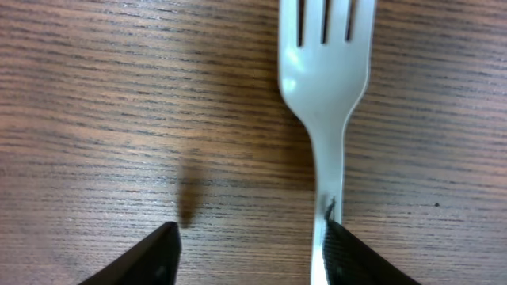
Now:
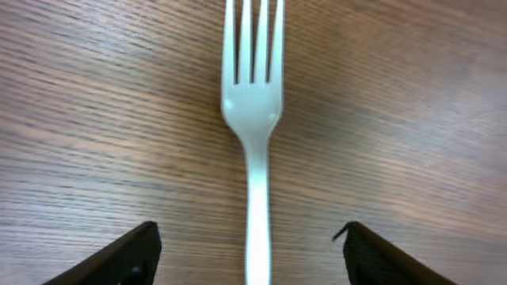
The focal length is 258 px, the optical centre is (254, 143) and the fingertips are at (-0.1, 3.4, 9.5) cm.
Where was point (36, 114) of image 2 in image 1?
[86, 110]
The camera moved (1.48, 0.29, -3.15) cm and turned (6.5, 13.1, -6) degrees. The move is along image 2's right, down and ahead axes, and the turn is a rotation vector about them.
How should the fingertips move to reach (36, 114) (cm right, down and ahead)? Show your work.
Match in image 1: (86, 110)
Lens distortion: small
With the camera's turn undone = (86, 110) rotated by (-6.5, -13.1, 6) degrees = (-7, 112)
Shift in x = -7 - 36 = -43 px
Pixels from centre = -7 - 254 = -261 px
Depth = (focal length × move right - pixels from centre × move ahead) / shift = (258 × 1.48 - (-261) × (-3.15)) / (-43) = (381.84 - 822.15) / (-43) = -440.31 / (-43) = 10.2 cm
Right of the camera = (x - centre x) × depth / focal length = (36 - 254) × 10.2 / 258 = -8.6 cm
Down from the camera = (y - centre y) × depth / focal length = (114 - 143) × 10.2 / 258 = -1.1 cm
From the fingertips = (right, down, depth) - fingertips = (-8.6, -1.1, 10.2) - (-0.1, 3.4, 9.5) = (-8.5, -4.5, 0.7) cm
If I closed now, would that point be between the fingertips? no
